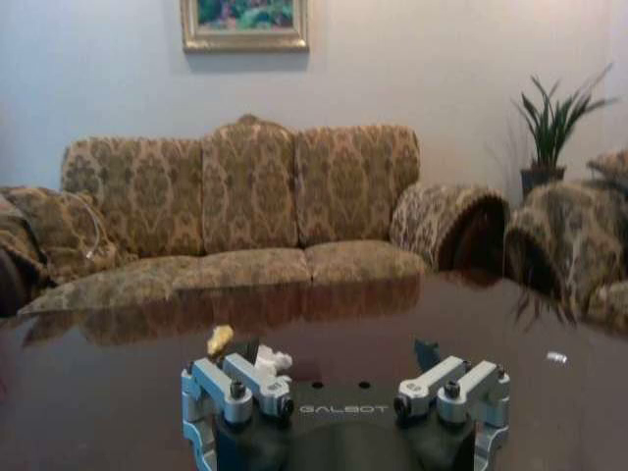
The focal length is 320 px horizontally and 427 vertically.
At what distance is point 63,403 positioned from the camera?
44.1cm

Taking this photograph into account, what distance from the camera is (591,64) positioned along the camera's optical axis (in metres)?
2.300

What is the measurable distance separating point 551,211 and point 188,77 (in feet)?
6.552

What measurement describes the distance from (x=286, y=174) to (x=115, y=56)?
3.963ft

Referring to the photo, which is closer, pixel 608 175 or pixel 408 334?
pixel 408 334

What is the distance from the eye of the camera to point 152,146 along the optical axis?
1.773 meters

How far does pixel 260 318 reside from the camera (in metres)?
0.695

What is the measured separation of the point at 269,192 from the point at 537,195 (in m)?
1.263

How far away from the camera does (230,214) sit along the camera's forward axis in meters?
1.776

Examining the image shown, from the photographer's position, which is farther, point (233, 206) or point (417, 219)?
point (233, 206)

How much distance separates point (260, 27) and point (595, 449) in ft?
7.167

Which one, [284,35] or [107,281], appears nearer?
[107,281]

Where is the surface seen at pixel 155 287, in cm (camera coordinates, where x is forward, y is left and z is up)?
(122.9, 62.5, -13.7)

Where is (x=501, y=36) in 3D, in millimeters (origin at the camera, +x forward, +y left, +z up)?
(2212, -1293, 1070)

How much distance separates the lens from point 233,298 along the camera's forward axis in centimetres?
83.5

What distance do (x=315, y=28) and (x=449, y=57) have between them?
3.074 ft

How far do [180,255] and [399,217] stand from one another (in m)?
1.202

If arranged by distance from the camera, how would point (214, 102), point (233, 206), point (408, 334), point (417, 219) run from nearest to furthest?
point (408, 334) → point (417, 219) → point (233, 206) → point (214, 102)

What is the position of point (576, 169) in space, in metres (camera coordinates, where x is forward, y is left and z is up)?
(2.361, -1.940, 0.400)

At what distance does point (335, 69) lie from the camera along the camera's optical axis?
2.113m

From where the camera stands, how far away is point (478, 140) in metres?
2.268

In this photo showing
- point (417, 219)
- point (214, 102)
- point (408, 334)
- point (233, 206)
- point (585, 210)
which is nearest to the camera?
point (408, 334)

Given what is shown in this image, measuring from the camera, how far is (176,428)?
0.379 meters
